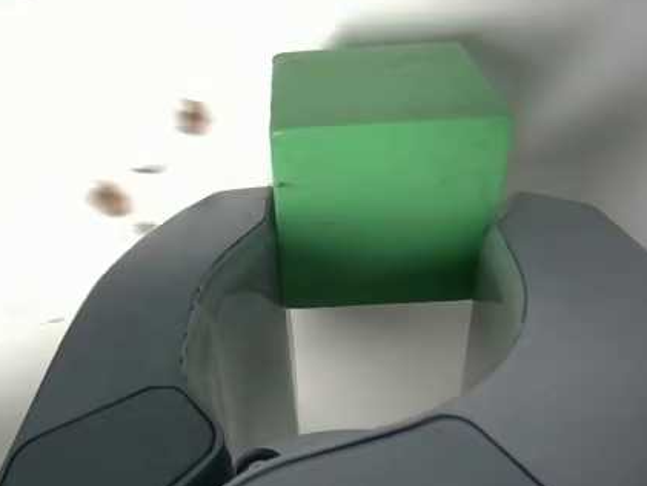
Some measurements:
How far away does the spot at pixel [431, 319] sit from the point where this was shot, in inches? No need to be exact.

The spot at pixel [431, 319] appears at a camera distance of 8in.

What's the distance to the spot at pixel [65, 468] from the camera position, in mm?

From the lens, the spot at pixel [65, 468] is about 66mm away.

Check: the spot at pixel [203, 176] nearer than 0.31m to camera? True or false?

True

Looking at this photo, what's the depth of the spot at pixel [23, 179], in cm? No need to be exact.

The camera is separated from the spot at pixel [23, 179] by 18cm.

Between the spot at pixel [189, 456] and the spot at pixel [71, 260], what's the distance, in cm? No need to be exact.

The spot at pixel [71, 260] lies at a distance from the spot at pixel [189, 456] of about 15cm.

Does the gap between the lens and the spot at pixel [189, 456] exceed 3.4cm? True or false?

True

